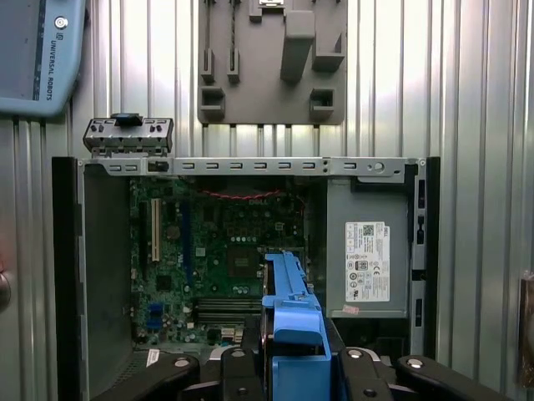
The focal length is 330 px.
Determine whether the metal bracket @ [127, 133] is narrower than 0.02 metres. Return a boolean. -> false
